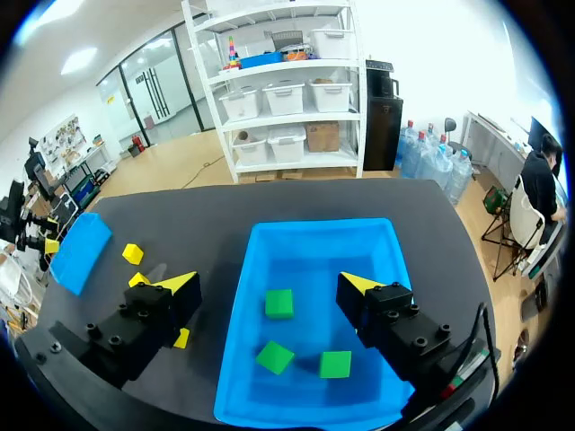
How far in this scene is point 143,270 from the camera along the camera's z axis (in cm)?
28.8

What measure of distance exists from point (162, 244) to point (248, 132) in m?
1.287

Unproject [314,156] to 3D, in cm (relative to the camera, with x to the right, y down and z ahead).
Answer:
(32.5, -44.5, 153.2)

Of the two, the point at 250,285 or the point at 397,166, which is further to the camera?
the point at 397,166

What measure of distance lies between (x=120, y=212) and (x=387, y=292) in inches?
25.83

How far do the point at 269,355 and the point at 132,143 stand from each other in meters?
4.707

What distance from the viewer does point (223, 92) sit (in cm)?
162.9

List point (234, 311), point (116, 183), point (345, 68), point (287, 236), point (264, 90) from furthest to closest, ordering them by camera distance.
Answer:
point (116, 183)
point (345, 68)
point (264, 90)
point (287, 236)
point (234, 311)

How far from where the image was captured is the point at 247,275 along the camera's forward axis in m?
0.184

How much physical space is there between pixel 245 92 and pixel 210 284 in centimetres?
134.0

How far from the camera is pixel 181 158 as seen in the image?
239.8 cm

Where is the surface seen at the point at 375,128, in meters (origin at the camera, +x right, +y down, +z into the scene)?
(0.788, -0.639, 1.253)

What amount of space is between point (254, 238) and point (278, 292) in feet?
0.233

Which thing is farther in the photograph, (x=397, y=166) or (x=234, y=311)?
(x=397, y=166)

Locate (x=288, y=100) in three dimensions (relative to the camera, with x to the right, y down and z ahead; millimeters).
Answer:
(90, -773, 1178)

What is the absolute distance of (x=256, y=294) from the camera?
0.199 meters

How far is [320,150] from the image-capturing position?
1.538 meters

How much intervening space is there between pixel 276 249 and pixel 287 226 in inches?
1.69

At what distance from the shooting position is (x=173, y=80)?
240.8 centimetres

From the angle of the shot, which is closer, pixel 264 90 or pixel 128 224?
pixel 128 224

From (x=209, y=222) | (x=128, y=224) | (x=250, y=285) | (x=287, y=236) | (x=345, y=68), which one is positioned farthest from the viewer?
(x=345, y=68)

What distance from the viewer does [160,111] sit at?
9.275 feet

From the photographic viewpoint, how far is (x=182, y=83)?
246.6 centimetres
